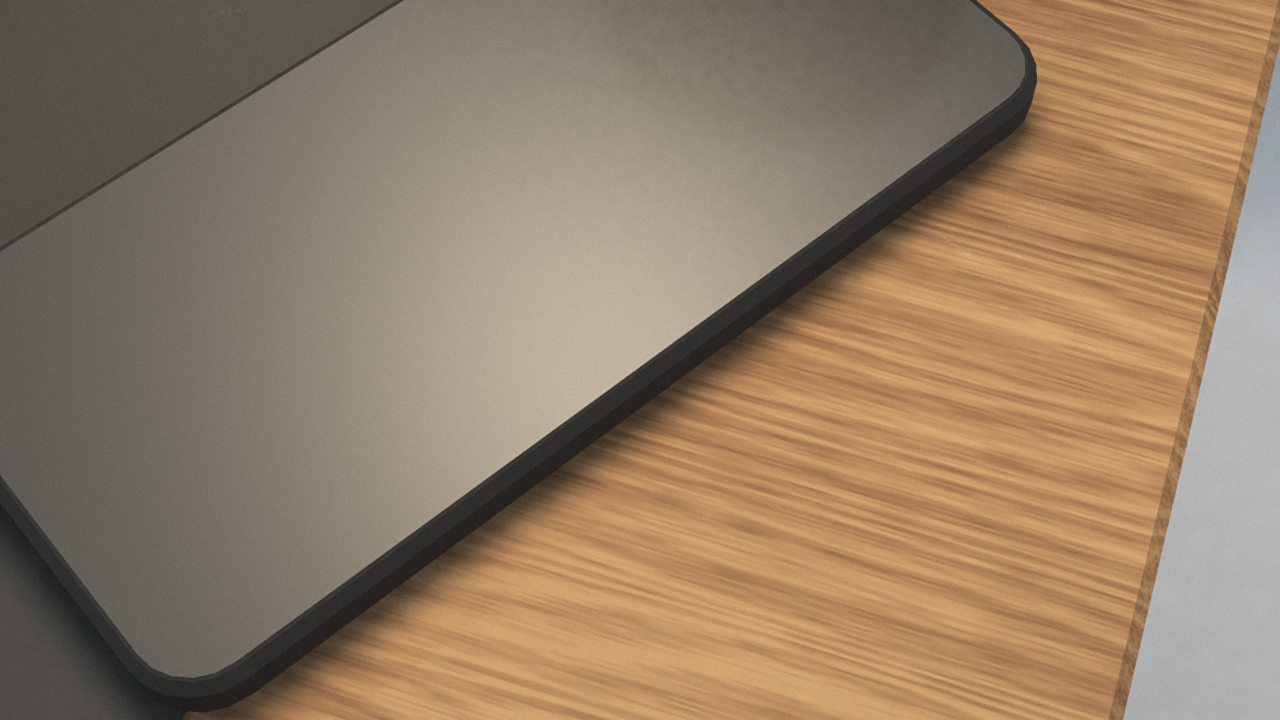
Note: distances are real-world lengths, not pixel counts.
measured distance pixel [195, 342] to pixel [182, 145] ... 34 mm
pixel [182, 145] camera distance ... 292 mm
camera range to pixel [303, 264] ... 281 mm
